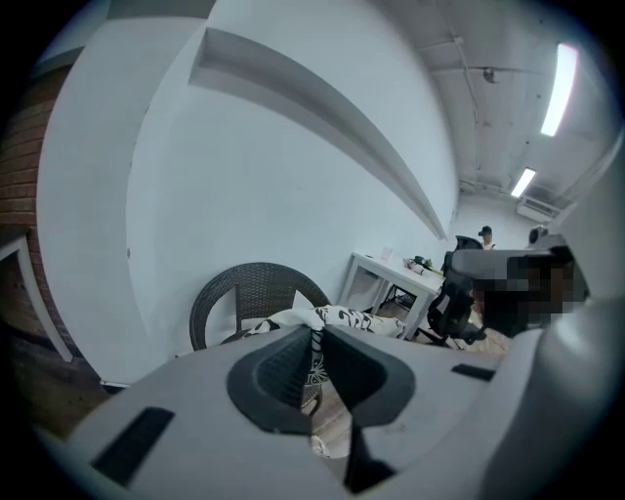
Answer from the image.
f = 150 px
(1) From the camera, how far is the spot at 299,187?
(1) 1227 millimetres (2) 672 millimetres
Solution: (2) 672 millimetres
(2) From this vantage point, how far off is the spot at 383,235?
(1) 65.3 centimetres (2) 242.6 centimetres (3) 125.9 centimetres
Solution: (3) 125.9 centimetres
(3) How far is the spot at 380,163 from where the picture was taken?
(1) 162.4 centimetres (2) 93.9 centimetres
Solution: (2) 93.9 centimetres
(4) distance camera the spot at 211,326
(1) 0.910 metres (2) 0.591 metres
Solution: (2) 0.591 metres
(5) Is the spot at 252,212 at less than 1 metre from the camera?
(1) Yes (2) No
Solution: (1) Yes
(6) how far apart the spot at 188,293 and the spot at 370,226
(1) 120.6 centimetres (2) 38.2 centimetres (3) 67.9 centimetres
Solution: (1) 120.6 centimetres
